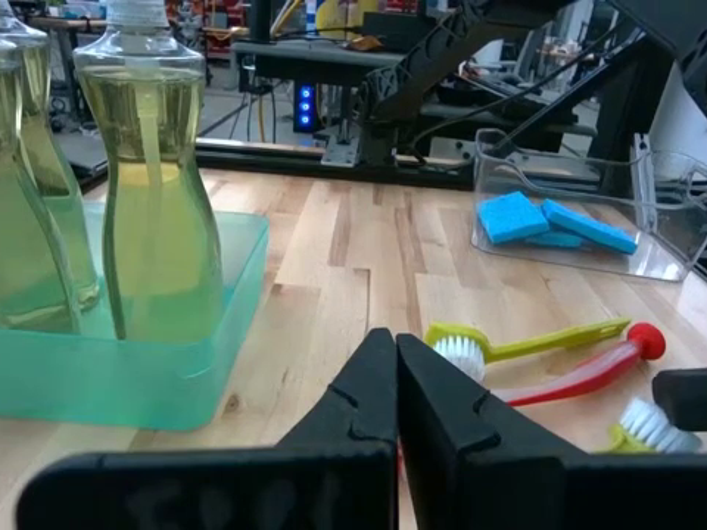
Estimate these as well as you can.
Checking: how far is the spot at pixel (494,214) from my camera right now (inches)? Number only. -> 22
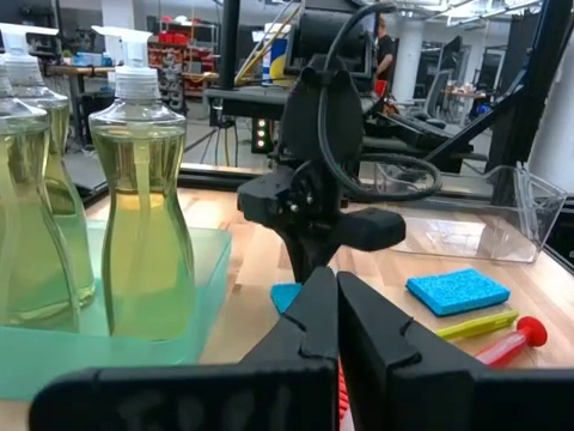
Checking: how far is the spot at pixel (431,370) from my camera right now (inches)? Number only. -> 2
